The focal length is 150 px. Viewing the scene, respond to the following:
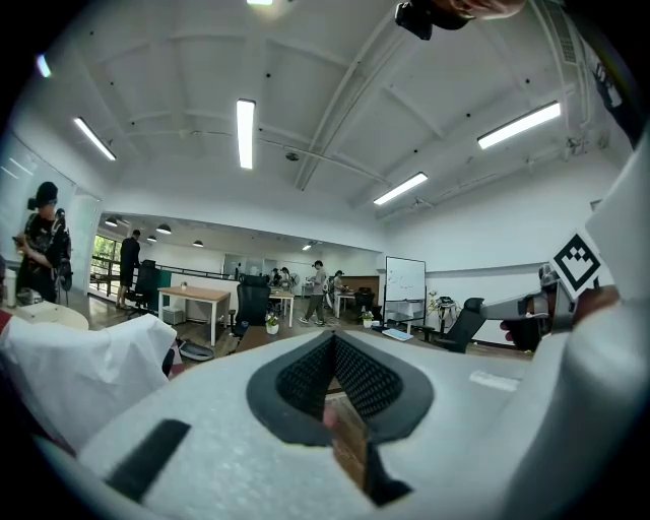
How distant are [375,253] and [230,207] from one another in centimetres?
434.4

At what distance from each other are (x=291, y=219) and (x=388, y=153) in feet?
8.109

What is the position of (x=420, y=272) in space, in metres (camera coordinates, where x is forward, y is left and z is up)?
(3.227, -2.086, -0.367)

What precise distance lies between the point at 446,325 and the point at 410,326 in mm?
996

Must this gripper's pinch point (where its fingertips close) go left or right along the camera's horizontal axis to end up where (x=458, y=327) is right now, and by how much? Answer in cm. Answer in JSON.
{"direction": "right", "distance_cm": 153.8}

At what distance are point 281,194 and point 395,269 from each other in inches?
122.25

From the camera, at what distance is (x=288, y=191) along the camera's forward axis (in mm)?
3553

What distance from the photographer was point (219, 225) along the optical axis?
293.9cm

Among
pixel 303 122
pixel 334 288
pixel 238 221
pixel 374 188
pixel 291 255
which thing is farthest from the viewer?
pixel 291 255

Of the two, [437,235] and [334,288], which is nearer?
[437,235]

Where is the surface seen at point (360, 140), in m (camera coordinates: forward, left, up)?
(2.245, -0.511, 2.000)

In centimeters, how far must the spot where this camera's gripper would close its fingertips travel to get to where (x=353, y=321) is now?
448.6

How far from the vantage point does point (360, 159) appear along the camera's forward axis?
2.689 metres

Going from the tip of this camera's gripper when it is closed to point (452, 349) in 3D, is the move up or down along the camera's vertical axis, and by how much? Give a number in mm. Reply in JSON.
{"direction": "down", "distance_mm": 848}

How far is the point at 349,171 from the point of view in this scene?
302.3 cm

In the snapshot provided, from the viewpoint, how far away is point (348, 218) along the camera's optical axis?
415.1 cm

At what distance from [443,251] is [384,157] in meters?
2.344

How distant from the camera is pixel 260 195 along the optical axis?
3.259 m

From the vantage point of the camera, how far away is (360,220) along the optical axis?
4.287m

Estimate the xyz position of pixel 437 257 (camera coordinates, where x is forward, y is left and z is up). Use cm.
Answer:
(308.2, -242.9, -1.5)

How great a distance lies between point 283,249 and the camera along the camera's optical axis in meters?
5.842

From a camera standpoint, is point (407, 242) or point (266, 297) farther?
point (407, 242)

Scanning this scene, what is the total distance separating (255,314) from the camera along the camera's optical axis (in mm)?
2088

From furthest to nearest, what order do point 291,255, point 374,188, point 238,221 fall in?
point 291,255
point 374,188
point 238,221

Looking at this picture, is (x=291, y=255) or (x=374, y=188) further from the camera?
(x=291, y=255)

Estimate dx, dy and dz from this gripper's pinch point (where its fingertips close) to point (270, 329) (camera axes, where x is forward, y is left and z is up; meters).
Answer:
(0.878, 0.430, -0.463)

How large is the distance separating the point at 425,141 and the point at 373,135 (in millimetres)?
889
